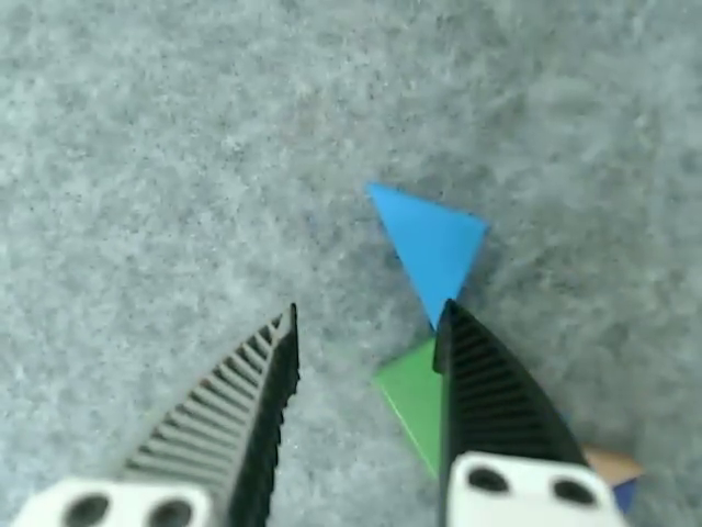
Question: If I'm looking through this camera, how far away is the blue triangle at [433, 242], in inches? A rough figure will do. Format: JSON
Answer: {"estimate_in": 5}

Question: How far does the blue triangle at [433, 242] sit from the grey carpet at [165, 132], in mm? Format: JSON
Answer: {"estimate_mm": 79}

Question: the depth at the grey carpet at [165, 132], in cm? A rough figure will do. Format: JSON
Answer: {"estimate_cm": 14}

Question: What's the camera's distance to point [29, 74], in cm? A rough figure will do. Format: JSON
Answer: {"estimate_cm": 14}

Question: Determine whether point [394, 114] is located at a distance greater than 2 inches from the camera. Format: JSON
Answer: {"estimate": true}

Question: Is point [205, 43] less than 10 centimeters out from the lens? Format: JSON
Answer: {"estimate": false}

